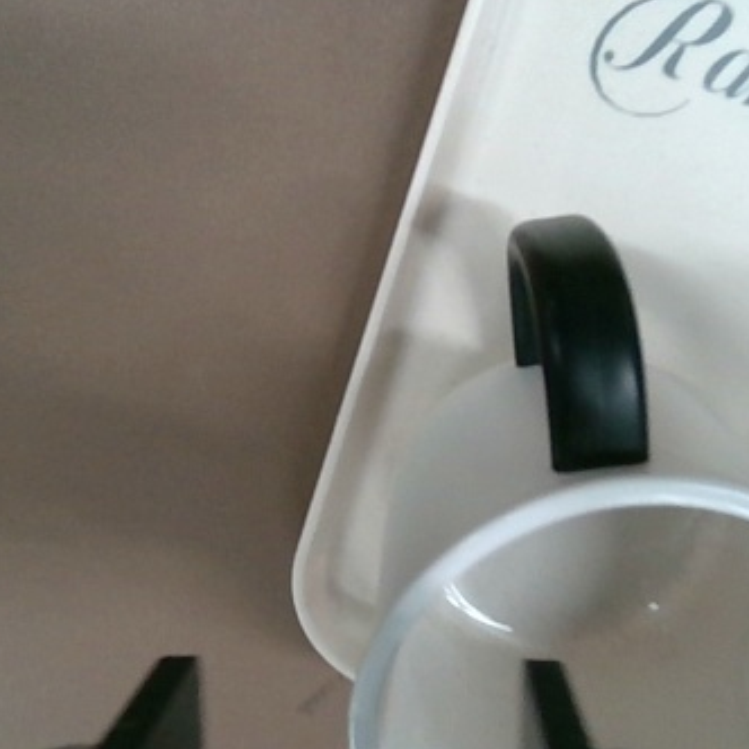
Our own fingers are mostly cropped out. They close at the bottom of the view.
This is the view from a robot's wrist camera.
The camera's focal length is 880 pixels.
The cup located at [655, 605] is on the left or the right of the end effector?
Right

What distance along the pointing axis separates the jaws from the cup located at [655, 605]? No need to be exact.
~0.07m

